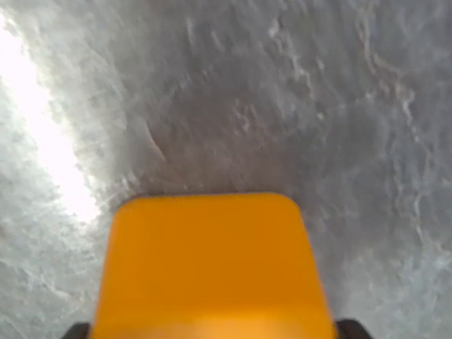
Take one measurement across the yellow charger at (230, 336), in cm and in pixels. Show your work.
Actual span ≈ 4.8 cm
Edge pixels: (90, 336), (334, 336)
Span in the image = 334 - 90 = 244 px
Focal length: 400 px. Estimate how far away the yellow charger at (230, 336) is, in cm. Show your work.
Depth = focal length · actual span / span in the image = 400 · 4.8 / 244 = 7.9 cm
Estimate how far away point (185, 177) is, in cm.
9.9
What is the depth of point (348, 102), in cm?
9.1
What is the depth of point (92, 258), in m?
0.111
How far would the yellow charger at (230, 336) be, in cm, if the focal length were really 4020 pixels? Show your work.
Depth = focal length · actual span / span in the image = 4020 · 4.8 / 244 = 79.1 cm
